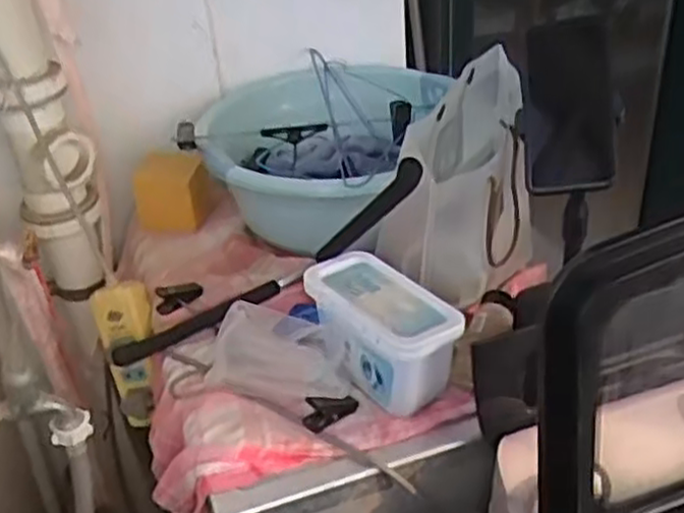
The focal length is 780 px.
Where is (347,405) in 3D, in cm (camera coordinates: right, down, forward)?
(0.5, 14.2, 73.8)

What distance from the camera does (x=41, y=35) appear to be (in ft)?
3.17

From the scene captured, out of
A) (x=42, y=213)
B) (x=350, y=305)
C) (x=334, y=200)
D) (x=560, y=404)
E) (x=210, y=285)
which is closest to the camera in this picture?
(x=560, y=404)

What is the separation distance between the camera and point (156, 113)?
3.900ft

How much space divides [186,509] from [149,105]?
0.66 meters

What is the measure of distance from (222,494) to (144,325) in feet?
0.97

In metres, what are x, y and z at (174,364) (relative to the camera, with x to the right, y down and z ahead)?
(-0.181, 0.117, 0.839)

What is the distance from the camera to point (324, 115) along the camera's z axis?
1.06 metres

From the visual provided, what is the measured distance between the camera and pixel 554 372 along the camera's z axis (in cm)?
57.0

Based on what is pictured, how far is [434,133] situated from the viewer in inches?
31.54

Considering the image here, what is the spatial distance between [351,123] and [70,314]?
497 mm

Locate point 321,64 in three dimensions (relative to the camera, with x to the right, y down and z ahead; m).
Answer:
(-0.031, -0.283, 1.147)

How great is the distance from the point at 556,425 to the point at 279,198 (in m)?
0.41

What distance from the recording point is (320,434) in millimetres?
731

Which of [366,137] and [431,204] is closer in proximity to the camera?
[431,204]

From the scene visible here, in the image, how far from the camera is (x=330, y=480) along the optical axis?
0.69m

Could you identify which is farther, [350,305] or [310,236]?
[310,236]

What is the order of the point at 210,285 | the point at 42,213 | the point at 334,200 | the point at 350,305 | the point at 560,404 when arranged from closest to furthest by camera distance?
the point at 560,404
the point at 350,305
the point at 334,200
the point at 210,285
the point at 42,213

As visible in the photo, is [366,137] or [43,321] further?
[366,137]

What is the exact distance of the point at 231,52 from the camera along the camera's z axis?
1263mm

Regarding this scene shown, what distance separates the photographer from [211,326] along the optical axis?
865 mm

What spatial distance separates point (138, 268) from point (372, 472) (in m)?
0.52

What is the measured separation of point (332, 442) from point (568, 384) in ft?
0.80
